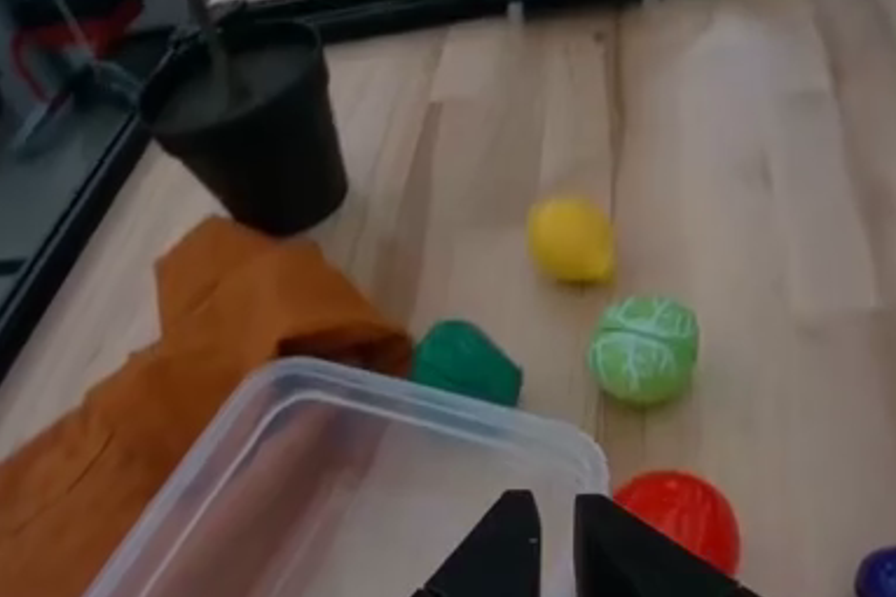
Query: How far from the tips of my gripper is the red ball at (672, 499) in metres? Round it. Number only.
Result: 0.19
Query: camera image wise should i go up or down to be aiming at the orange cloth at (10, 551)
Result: down
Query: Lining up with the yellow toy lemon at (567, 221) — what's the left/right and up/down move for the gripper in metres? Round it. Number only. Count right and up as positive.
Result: [0.03, 0.01]
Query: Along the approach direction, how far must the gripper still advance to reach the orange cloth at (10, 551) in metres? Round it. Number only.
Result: 0.21
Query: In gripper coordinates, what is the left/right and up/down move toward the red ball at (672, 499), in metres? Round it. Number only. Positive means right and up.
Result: [0.06, -0.08]
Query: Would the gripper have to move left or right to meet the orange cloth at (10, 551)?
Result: left
